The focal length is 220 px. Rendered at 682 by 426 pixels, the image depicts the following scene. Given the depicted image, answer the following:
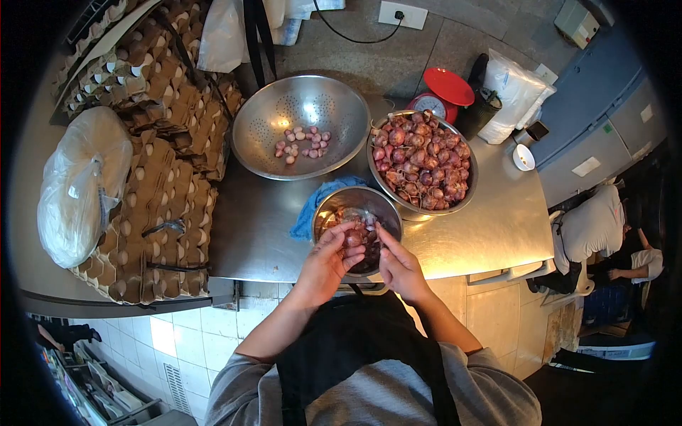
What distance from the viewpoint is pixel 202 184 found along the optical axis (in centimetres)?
46.5

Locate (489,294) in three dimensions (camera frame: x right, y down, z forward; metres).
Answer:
(1.080, 0.568, 1.290)

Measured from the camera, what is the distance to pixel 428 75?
19.29 inches

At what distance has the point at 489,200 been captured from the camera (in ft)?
1.950

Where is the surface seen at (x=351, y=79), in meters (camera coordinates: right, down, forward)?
(0.023, -0.450, 0.604)

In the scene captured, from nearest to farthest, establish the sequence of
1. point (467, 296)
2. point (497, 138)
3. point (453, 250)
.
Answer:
point (453, 250) < point (497, 138) < point (467, 296)

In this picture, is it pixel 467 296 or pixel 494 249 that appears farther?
pixel 467 296

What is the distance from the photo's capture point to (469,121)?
57.6 cm

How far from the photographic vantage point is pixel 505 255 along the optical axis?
1.791ft

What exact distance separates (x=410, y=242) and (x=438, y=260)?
9.7 centimetres

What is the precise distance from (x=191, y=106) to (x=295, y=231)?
384mm

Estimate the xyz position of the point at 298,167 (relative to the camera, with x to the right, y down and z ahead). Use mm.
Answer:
(-130, -142, 591)

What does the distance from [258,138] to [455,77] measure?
61.2 centimetres

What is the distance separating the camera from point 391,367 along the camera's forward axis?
0.699ft

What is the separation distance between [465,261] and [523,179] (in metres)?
0.455

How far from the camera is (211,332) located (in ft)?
3.984

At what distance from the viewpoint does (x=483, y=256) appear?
0.541 meters

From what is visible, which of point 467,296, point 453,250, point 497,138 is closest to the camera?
point 453,250

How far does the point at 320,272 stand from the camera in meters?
0.317

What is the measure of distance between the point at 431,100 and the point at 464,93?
11.3cm

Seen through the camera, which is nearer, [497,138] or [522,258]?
[522,258]

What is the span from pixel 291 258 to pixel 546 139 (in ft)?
3.386
